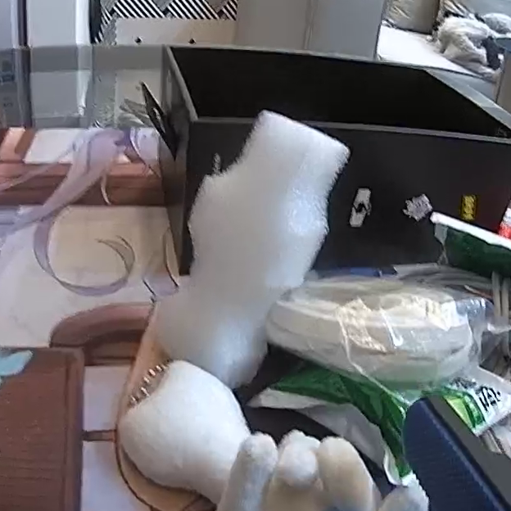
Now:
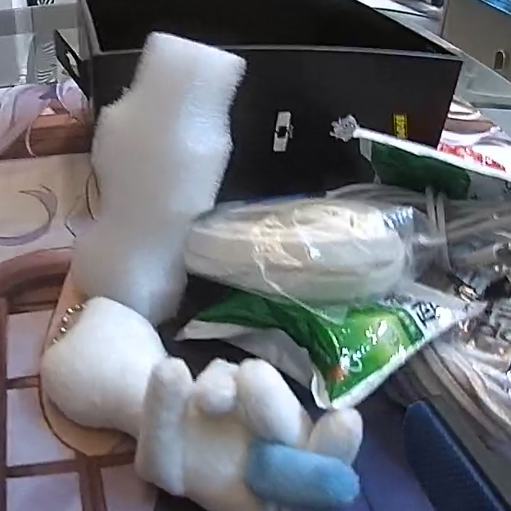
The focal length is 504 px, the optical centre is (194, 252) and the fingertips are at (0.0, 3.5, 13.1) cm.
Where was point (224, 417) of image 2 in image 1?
[304, 490]
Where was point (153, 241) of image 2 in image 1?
[241, 312]
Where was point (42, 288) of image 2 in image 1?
[119, 343]
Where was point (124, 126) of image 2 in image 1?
[225, 199]
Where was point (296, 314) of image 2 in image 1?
[370, 392]
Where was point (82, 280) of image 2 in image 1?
[164, 341]
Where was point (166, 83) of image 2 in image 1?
[273, 163]
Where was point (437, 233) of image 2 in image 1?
[502, 320]
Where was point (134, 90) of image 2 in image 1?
[240, 165]
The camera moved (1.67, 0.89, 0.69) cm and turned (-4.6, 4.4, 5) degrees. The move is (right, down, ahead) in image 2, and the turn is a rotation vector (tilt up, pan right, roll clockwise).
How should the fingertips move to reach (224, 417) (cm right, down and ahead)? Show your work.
In image 1: (304, 490)
Lens distortion: too large to triangulate
Depth ≈ 11.3 cm
Right of the camera = (x - centre x) · depth / focal length = (224 - 194) · 11.3 / 504 = 0.7 cm
Down from the camera = (y - centre y) · depth / focal length = (417 - 252) · 11.3 / 504 = 3.7 cm
Offset = (right, down, depth) - fingertips = (0.7, 3.7, 11.3) - (0.0, 3.5, 13.1) = (0.7, 0.2, -1.8) cm
Between the fingers? yes
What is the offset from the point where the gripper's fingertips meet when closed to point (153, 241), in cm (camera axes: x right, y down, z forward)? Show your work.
In image 1: (241, 312)
Lens distortion: small
Corrected for the turn = (241, 312) rotated by (4.6, -4.4, -5) degrees = (205, 269)
Shift in x = 205 - 153 = 52 px
Pixels from centre = 205 - 194 = 11 px
Depth = (focal length · move right - pixels from centre · move ahead) / shift = (504 · 1.67 - 11 · 0.69) / 52 = (841.68 - 7.59) / 52 = 834.09 / 52 = 16.0 cm
Right of the camera = (x - centre x) · depth / focal length = (153 - 194) · 16.0 / 504 = -1.3 cm
Down from the camera = (y - centre y) · depth / focal length = (241 - 252) · 16.0 / 504 = -0.3 cm
Offset = (right, down, depth) - fingertips = (-1.3, -0.3, 16.0) - (0.0, 3.5, 13.1) = (-1.3, -3.8, 2.9) cm
Between the fingers? no
